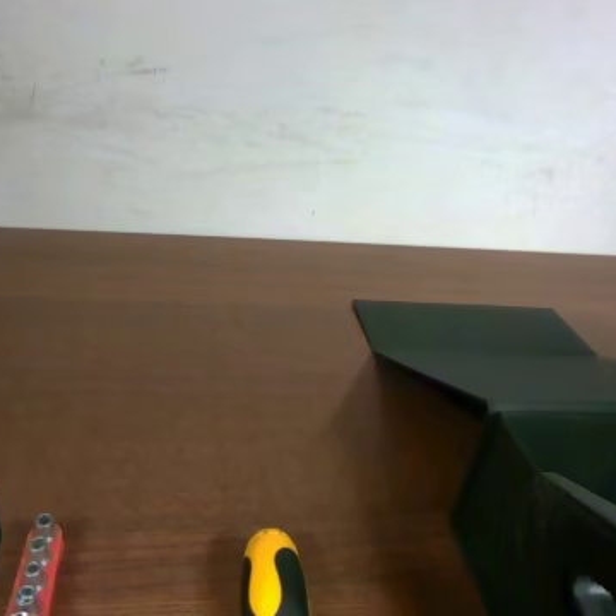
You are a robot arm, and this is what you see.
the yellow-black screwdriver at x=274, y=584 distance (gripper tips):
16.3 cm
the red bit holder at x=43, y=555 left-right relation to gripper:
left
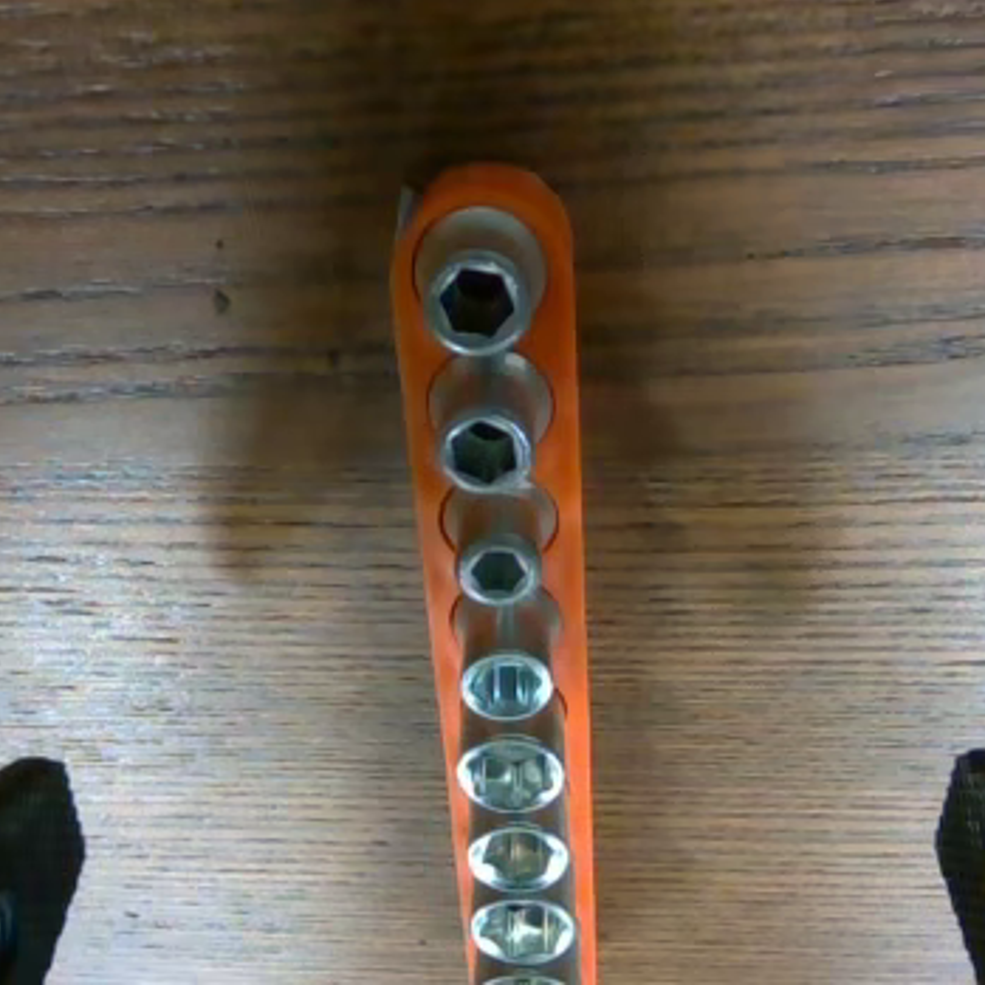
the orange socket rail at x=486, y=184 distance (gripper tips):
6.1 cm
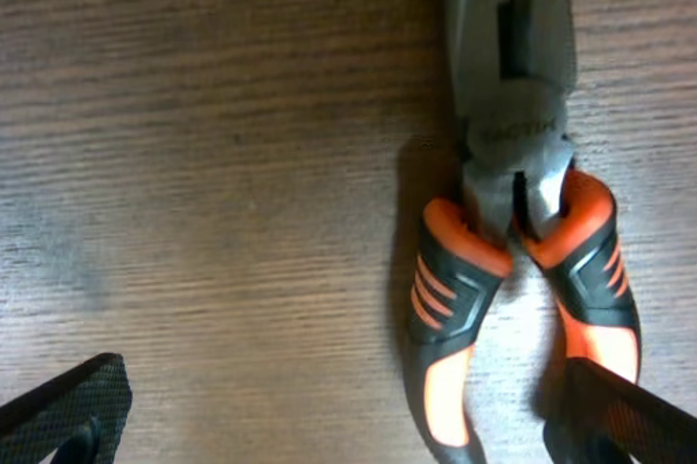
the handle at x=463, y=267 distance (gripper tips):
3.6 cm
